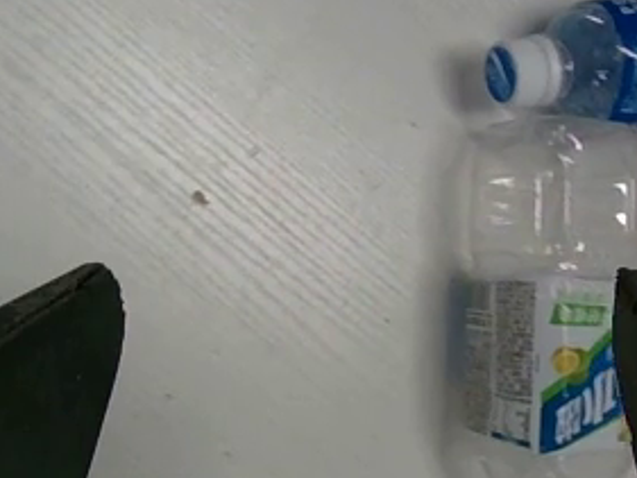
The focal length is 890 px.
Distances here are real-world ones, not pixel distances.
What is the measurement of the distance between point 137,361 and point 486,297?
145 millimetres

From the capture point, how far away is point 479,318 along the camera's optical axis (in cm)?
38.1

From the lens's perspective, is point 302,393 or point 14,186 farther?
point 302,393

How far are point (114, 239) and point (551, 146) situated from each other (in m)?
0.209

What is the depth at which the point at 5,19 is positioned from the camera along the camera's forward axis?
1.107 ft

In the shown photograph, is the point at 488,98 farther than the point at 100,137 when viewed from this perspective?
Yes

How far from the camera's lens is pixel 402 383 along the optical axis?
0.397m

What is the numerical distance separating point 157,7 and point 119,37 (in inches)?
0.78

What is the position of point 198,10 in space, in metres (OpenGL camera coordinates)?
(-0.048, 0.093, -0.362)

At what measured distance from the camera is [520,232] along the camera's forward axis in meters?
0.417

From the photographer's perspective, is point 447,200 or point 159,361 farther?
point 447,200

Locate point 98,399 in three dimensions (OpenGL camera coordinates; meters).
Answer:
(-0.034, -0.025, -0.145)

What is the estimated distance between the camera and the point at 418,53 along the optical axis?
39.7 centimetres

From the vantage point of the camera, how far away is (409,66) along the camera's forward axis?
39.6 cm

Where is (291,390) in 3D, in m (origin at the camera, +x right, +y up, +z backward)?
(-0.011, -0.063, -0.379)

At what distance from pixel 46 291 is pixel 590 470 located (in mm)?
287

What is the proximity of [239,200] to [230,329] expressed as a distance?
53 millimetres

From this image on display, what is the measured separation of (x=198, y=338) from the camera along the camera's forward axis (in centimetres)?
36.5

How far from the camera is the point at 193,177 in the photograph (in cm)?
36.3

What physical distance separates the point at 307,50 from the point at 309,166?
1.95 inches

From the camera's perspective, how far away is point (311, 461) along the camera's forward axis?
38.2 cm
